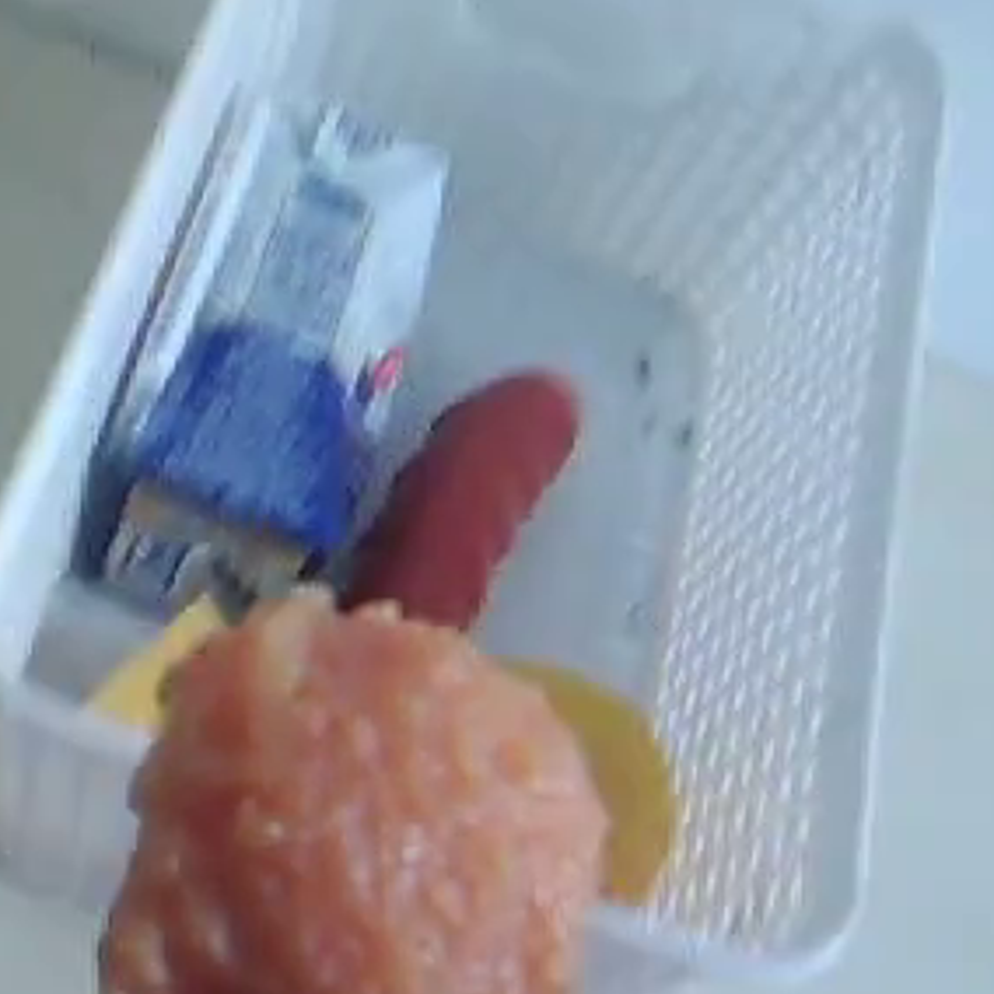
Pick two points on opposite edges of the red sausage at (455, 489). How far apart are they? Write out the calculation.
Real size ~ 2.7 cm
Edges: (407, 462), (519, 526)
Apparent size = sqrt((519 - 407)**2 + (526 - 462)**2) = 129 px
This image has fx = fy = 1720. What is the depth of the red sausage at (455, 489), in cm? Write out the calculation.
Depth = focal length * real size / apparent size = 1720 * 2.7 / 129 = 36.0 cm
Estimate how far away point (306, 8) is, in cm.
38.7
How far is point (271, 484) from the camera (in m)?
0.324
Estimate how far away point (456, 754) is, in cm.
10.6
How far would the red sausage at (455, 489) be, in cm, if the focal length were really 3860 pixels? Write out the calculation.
Depth = focal length * real size / apparent size = 3860 * 2.7 / 129 = 80.8 cm
